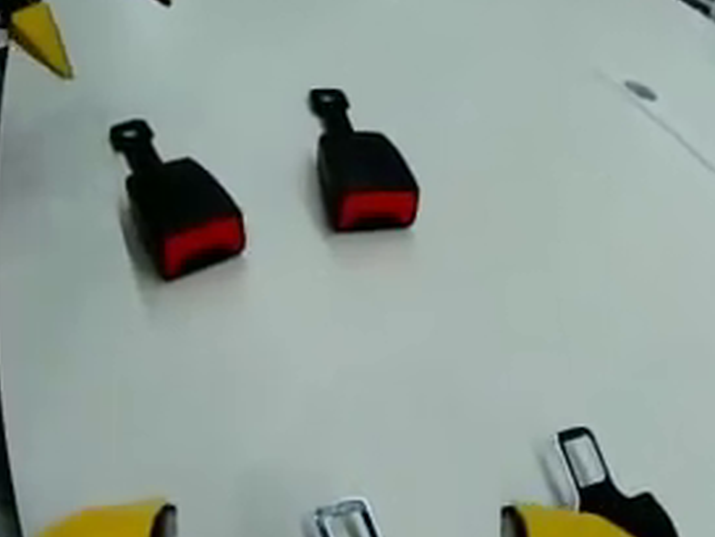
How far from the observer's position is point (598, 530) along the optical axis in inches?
3.45

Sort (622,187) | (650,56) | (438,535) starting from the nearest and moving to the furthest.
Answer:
1. (438,535)
2. (622,187)
3. (650,56)

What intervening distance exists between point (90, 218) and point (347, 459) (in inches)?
7.96

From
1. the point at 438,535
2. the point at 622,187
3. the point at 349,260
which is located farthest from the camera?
the point at 622,187

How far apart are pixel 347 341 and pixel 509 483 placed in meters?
0.102

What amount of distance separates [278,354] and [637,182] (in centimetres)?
31.9

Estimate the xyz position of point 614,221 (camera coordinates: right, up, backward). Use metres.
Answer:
(0.182, 0.033, -0.361)

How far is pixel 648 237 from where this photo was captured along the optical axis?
0.356 m

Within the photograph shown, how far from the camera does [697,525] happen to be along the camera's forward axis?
0.215 metres

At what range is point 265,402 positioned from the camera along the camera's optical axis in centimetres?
23.8

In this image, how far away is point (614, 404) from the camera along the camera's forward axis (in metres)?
0.259

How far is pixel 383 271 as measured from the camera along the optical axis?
0.987ft

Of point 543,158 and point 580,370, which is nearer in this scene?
point 580,370

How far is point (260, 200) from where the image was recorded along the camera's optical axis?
0.327 metres

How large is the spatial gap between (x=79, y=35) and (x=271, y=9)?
7.92 inches

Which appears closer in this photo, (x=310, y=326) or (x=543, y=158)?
(x=310, y=326)

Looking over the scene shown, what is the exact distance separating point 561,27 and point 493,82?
23.9 cm

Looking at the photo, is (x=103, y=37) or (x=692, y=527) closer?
(x=692, y=527)

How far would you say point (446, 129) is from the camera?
1.332 ft

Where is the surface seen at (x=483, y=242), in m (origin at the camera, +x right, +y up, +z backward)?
(0.076, 0.016, -0.326)

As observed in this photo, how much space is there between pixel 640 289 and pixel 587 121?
20.0cm

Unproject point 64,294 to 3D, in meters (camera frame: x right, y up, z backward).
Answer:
(-0.152, -0.014, -0.259)

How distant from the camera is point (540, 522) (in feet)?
0.304
